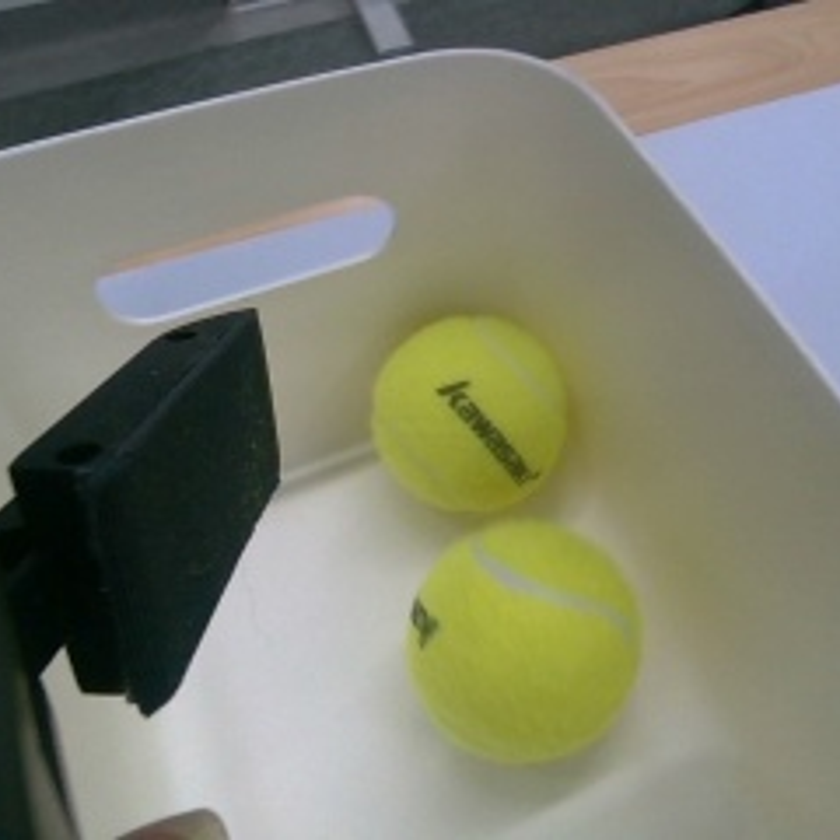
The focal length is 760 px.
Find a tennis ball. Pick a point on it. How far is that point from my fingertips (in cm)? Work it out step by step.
Where the fingertips would meet: pixel (558, 387), depth ≈ 10.8 cm
Tennis ball: pixel (523, 638), depth ≈ 20.2 cm
Forward = object depth - fingertip depth = 20.2 - 10.8 = 9.4 cm
Right of the fingertips ≈ -0.5 cm
Down from the fingertips ≈ 6.3 cm
Total distance = √(forward² + right² + down²) = √(9.4² + (-0.5)² + 6.3²) = 11.3 cm
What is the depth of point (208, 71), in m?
1.47
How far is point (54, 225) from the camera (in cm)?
18.3
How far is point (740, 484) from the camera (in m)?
0.19
